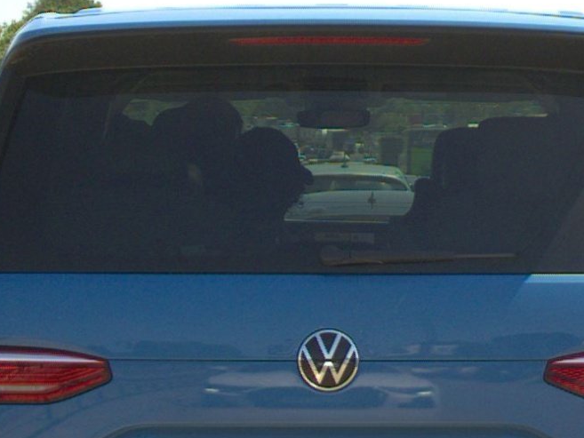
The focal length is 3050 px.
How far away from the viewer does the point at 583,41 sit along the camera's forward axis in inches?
254

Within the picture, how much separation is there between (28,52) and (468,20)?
1001 mm

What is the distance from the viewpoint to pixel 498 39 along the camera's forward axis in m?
6.33

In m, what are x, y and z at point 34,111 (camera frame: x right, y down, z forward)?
(-0.55, -0.23, 6.52)

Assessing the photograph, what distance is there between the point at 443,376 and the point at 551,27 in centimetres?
107

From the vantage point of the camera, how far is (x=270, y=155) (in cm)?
686

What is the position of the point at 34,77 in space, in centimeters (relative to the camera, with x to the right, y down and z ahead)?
(-54, -30, 645)

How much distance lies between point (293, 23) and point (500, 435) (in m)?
1.03

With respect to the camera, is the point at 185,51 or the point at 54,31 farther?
the point at 54,31

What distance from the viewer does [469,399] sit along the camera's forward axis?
20.7 feet

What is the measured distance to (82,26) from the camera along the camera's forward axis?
6.59 metres

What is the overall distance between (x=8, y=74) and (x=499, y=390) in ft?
4.02

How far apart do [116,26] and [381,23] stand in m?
0.63

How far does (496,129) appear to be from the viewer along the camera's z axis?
6441 mm

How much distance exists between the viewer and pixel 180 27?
22.8 ft

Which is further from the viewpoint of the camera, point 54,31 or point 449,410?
point 54,31

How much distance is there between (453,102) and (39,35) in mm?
917

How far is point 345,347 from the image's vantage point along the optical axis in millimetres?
6311

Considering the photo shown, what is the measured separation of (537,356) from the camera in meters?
6.32

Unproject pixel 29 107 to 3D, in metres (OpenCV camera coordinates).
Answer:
(-0.56, -0.23, 6.52)
